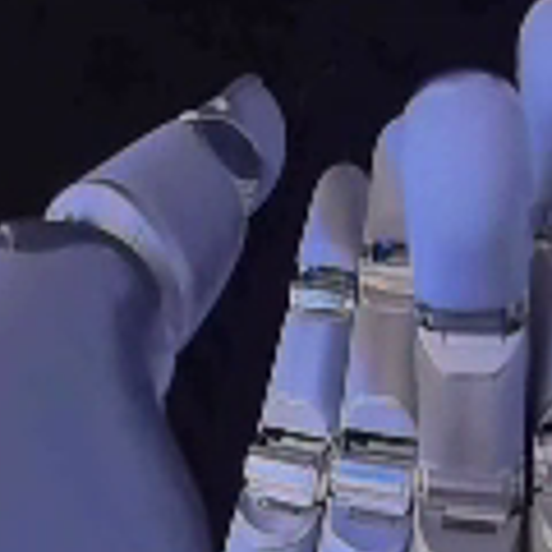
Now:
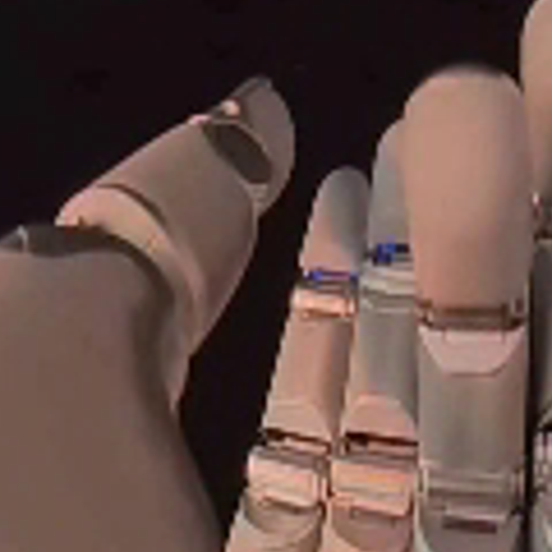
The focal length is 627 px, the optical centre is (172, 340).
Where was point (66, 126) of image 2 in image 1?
[96, 119]
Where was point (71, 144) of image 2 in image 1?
[101, 137]
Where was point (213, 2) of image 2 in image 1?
out of view
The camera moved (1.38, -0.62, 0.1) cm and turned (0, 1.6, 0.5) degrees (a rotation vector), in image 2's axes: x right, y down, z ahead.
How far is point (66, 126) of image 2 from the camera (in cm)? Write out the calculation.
Same point in image 1: (96, 119)
Lens distortion: too large to triangulate
Depth ≈ 74.4 cm
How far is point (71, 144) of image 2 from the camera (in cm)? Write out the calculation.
Same point in image 1: (101, 137)
Lens distortion: too large to triangulate
Depth ≈ 73.8 cm
